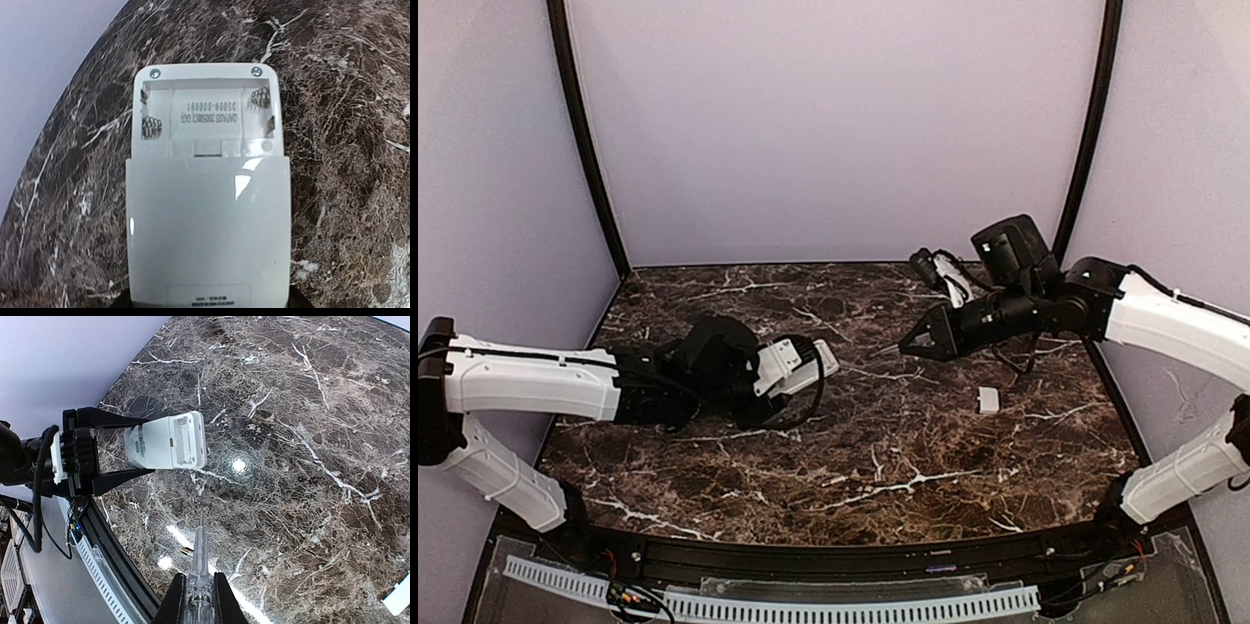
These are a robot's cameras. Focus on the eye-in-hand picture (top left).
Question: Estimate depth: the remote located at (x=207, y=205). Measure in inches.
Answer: approx. 3.2 inches

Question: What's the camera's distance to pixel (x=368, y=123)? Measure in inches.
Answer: approx. 8.0 inches

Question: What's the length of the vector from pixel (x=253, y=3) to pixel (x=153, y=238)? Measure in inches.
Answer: approx. 13.4 inches

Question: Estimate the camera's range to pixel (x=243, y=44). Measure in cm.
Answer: approx. 29.8 centimetres

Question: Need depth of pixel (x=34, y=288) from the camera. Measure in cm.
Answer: approx. 32.8 centimetres

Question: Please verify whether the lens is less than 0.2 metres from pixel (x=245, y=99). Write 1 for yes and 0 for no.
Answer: 1

